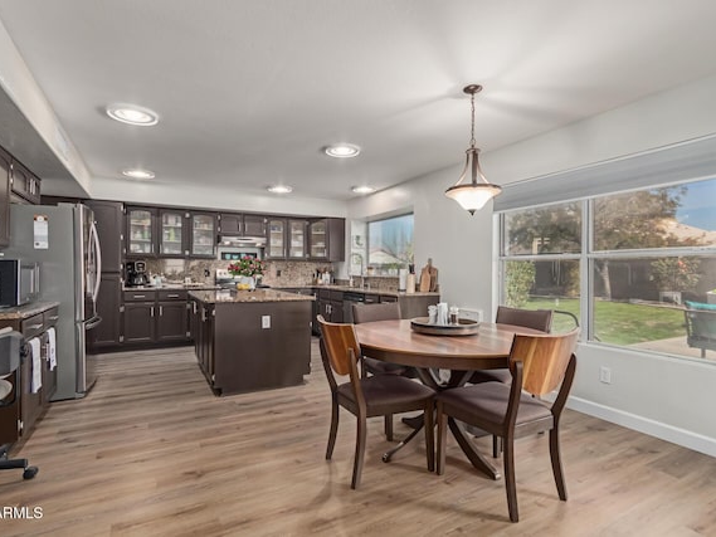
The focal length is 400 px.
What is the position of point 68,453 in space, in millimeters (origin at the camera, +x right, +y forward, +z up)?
(-1797, 2493, -1147)

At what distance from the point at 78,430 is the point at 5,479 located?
669mm

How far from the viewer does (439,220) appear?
16.0 feet

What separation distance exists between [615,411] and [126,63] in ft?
13.5

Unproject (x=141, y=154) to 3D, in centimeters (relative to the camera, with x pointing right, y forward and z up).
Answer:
(-228, 423, 120)

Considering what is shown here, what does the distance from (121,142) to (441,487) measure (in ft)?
13.1

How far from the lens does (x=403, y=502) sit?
1.99 m

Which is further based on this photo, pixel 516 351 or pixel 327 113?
pixel 327 113

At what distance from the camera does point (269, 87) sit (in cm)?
275

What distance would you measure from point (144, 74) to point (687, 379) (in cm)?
405

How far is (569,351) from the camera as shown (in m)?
2.01

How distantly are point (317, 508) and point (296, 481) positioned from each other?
0.95 feet

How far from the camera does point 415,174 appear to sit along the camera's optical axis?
202 inches

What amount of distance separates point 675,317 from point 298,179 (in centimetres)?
425

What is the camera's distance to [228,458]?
8.04 ft

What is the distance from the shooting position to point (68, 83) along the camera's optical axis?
264 centimetres

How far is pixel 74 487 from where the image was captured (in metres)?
2.11

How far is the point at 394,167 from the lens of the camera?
15.8 ft

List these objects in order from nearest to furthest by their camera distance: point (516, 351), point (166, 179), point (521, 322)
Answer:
1. point (516, 351)
2. point (521, 322)
3. point (166, 179)

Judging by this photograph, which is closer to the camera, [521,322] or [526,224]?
[521,322]

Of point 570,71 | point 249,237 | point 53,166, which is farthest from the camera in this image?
point 249,237

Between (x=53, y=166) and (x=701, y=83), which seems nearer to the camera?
(x=701, y=83)

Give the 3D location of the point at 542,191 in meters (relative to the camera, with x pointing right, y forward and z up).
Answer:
(1.69, 3.70, 0.70)
